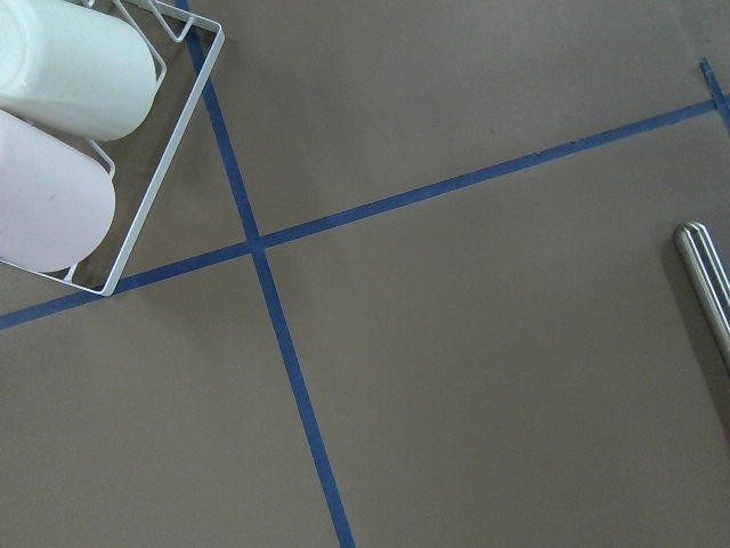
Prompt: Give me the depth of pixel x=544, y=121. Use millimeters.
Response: 428 millimeters from the camera.

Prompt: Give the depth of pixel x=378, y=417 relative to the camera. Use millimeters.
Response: Estimated at 383 millimeters.

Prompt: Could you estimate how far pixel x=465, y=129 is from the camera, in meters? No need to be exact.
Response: 0.42 meters or so.

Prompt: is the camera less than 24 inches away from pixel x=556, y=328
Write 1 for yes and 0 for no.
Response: 1

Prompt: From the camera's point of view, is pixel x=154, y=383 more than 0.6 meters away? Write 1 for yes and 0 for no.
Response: 0

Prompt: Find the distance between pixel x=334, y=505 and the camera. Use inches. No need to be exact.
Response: 15 inches.

